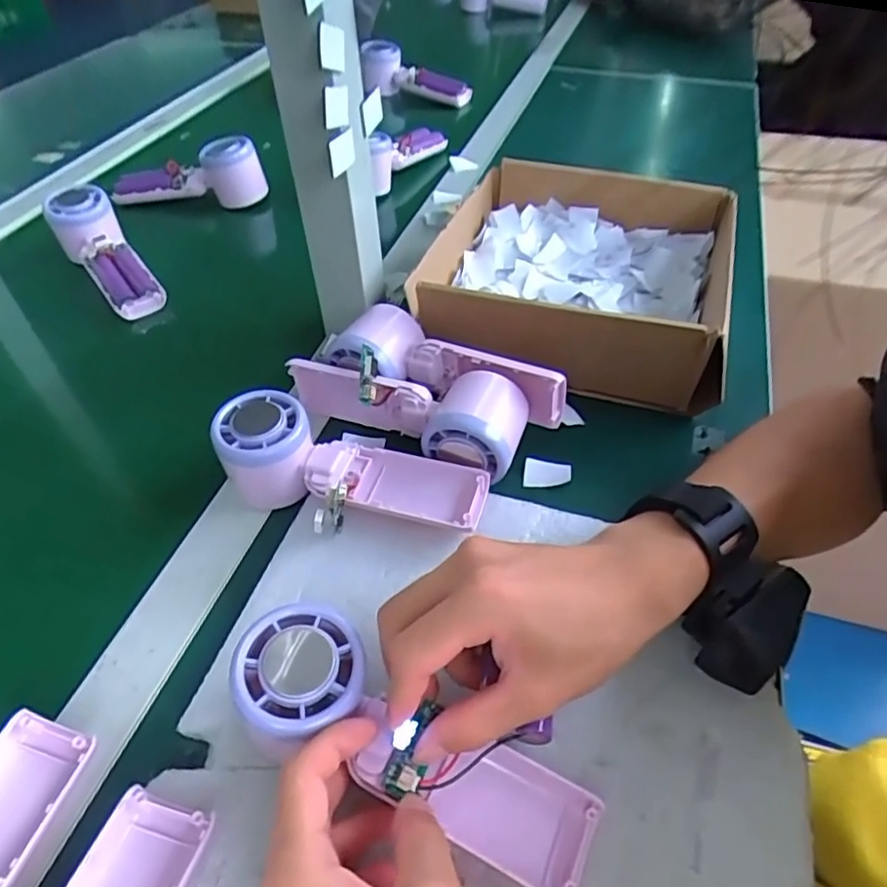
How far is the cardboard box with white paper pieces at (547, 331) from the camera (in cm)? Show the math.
Edges: (406, 278), (729, 327)
True size ~ 26.7 cm
Size in pixels = sqrt((729 - 406)**2 + (327 - 278)**2) = 327 px
Focal length ~ 620 px
Depth = focal length * true size / size in pixels = 620 * 26.7 / 327 = 50.6 cm
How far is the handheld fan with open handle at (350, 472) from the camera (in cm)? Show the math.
Edges: (210, 423), (475, 528)
True size ~ 17.4 cm
Size in pixels = sqrt((475 - 210)**2 + (528 - 423)**2) = 285 px
Depth = focal length * true size / size in pixels = 620 * 17.4 / 285 = 37.9 cm
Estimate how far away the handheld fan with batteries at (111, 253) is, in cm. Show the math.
Edges: (65, 188), (143, 318)
True size ~ 13.9 cm
Size in pixels = sqrt((143 - 65)**2 + (318 - 188)**2) = 152 px
Depth = focal length * true size / size in pixels = 620 * 13.9 / 152 = 56.7 cm
